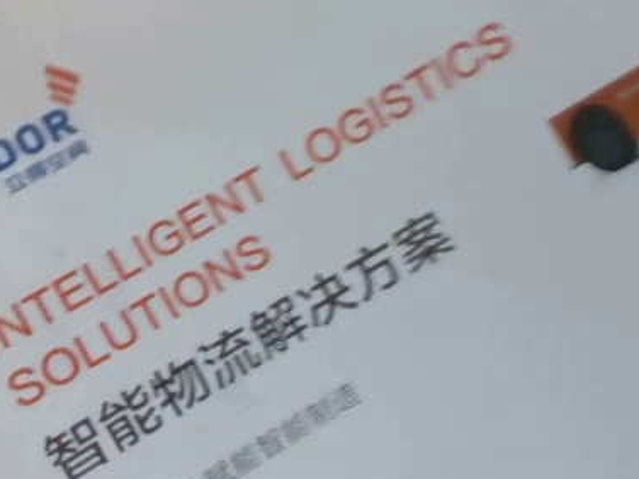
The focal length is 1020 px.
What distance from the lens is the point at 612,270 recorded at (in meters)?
0.276

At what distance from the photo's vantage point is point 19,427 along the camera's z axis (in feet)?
0.750

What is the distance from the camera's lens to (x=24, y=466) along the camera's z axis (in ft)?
0.742

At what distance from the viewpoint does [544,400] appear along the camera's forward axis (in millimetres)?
272

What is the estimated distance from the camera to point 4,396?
229 mm
